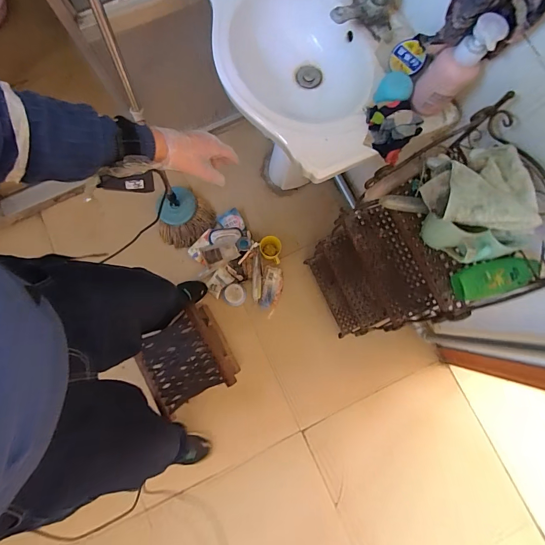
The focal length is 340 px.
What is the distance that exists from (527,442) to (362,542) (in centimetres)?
70.8

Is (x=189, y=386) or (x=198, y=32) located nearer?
(x=189, y=386)

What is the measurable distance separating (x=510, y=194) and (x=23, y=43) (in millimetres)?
2020

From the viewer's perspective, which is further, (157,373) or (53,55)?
(53,55)

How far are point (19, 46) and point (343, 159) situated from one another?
174.1cm

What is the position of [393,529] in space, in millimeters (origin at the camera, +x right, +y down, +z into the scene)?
(426, 904, 1317)

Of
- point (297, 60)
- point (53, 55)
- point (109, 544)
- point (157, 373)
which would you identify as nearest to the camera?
point (297, 60)

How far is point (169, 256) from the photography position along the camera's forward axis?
1306 mm

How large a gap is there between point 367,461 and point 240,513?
21.11 inches

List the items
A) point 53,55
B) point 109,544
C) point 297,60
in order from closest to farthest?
point 297,60 → point 109,544 → point 53,55

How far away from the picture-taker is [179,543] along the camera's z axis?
1236mm

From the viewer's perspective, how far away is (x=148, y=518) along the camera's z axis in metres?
1.299

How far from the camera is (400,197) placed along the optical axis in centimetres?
65.3

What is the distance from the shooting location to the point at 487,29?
512mm

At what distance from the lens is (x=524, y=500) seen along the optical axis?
128.9cm

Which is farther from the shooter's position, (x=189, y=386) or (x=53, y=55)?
(x=53, y=55)

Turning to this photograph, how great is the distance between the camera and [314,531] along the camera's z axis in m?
1.331

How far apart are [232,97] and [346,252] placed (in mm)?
604

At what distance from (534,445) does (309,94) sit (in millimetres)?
1471

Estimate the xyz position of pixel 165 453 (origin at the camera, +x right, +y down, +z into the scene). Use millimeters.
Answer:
(-234, 383, 759)

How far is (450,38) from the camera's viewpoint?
54.2 centimetres

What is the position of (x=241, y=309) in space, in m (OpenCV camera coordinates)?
(-0.144, 0.151, 1.541)

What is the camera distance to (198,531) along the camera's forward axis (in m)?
1.256
